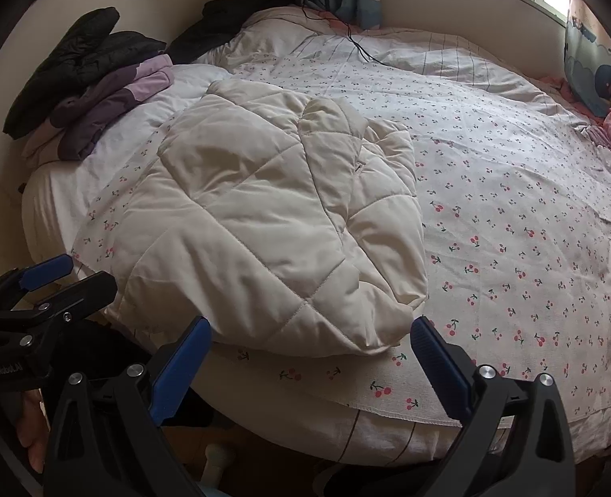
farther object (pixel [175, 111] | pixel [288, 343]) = Pixel [175, 111]
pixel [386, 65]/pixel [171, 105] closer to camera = Pixel [171, 105]
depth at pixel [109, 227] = 30.3 centimetres
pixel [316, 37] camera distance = 64.3 centimetres
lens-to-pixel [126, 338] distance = 29.3 centimetres
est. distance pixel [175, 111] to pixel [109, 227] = 31.2 centimetres
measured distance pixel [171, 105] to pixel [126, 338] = 49.2 centimetres
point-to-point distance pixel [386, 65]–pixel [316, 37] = 30.0 centimetres
